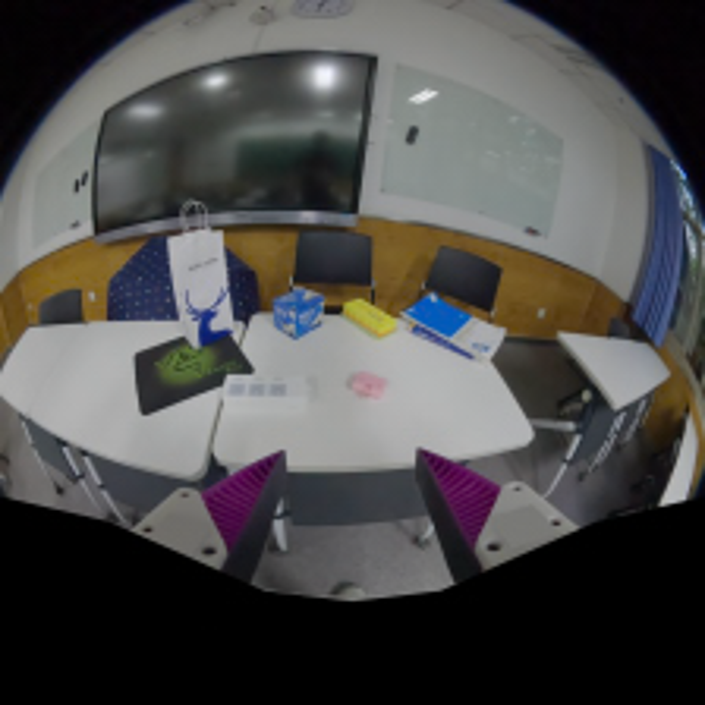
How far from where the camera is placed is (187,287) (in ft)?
1.77

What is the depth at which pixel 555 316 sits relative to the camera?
2260 mm

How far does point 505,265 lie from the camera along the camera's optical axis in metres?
1.85

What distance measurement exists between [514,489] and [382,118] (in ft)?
5.80

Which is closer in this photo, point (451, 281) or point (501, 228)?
point (451, 281)

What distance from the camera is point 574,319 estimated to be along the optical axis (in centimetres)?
231.6

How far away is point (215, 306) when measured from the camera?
0.63 m

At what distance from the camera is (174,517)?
0.07 metres

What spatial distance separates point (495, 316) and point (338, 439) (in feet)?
7.10

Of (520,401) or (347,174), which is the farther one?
(520,401)

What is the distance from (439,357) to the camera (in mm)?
739

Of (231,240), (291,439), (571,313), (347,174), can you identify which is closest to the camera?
(291,439)

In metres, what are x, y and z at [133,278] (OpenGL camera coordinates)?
(-1.053, 0.350, -0.963)

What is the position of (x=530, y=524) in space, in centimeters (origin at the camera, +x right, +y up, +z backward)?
(6.3, -6.1, -6.6)

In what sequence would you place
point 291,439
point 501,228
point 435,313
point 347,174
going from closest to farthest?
point 291,439
point 435,313
point 347,174
point 501,228

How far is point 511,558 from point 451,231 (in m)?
1.93

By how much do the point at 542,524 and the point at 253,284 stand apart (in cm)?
156.3

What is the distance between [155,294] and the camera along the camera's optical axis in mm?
1002

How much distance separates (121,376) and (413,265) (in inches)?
70.00

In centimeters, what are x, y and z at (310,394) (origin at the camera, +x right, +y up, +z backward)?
(-9.2, -9.3, -57.8)

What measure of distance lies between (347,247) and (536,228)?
155.4 centimetres

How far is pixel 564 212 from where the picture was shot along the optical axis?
153.5 centimetres

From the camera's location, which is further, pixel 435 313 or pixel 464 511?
pixel 435 313
